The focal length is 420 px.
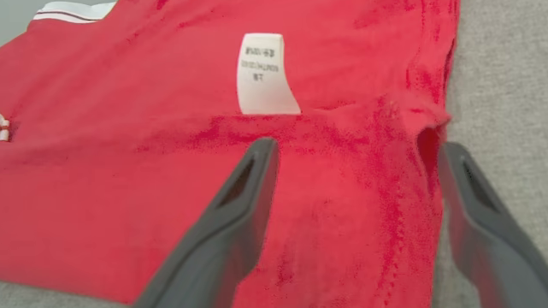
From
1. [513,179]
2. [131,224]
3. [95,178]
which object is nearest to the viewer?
[513,179]

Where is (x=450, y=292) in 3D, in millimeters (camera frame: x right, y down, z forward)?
(51, 41, 117)

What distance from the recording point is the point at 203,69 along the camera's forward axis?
248mm

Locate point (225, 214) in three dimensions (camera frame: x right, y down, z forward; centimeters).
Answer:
(-0.9, 1.2, 8.6)

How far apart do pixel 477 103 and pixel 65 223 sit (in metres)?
0.188

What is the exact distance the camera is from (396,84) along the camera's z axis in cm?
16.9

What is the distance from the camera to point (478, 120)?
14.4 cm

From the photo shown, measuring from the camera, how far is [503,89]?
14.7 cm

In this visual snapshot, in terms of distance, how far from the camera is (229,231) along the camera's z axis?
0.272ft

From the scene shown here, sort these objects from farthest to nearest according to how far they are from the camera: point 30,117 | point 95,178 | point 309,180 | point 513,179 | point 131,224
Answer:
point 30,117 → point 95,178 → point 131,224 → point 309,180 → point 513,179

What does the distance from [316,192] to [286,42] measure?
0.355 ft

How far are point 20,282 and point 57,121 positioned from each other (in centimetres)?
10.9

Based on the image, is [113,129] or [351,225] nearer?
[351,225]

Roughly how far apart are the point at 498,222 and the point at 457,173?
0.017 metres

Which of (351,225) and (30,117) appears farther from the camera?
(30,117)

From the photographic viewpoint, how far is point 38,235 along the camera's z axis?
8.45 inches

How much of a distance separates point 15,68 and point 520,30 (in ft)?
1.215

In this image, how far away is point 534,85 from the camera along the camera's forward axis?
14.1 cm

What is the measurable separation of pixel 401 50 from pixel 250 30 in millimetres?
105

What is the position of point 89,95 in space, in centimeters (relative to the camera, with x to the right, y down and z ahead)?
(-11.4, -3.8, 29.0)

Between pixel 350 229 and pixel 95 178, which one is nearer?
pixel 350 229

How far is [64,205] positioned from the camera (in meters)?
0.221

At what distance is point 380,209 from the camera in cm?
14.0
